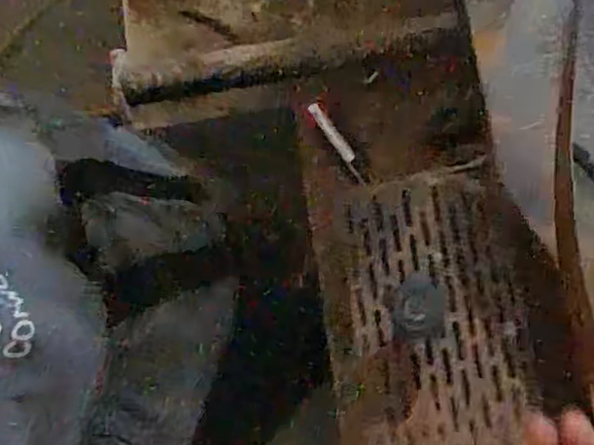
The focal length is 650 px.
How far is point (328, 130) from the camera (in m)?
0.765
